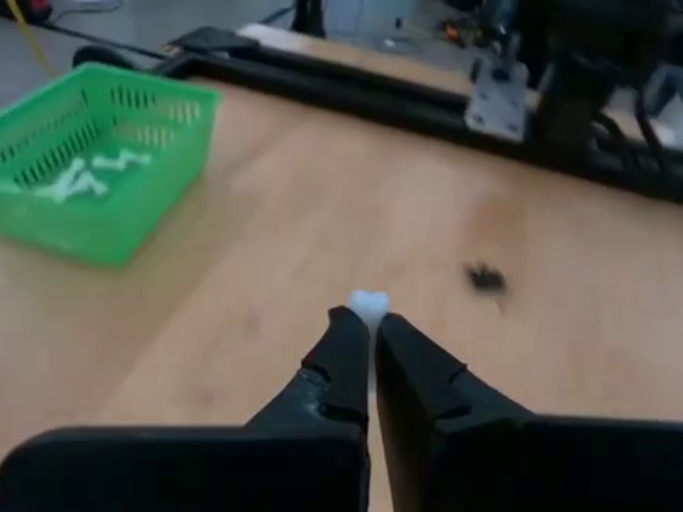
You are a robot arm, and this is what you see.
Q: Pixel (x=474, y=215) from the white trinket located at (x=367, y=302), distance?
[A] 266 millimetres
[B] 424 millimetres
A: [A] 266 millimetres
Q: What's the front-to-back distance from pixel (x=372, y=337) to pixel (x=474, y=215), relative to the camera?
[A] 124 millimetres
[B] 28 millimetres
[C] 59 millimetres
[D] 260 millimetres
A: [D] 260 millimetres
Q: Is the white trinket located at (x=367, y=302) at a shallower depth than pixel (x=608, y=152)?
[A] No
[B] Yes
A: [B] Yes
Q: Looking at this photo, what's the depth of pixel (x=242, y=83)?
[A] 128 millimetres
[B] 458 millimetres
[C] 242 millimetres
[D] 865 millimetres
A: [B] 458 millimetres
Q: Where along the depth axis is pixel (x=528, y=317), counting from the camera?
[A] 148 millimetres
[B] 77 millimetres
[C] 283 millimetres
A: [C] 283 millimetres
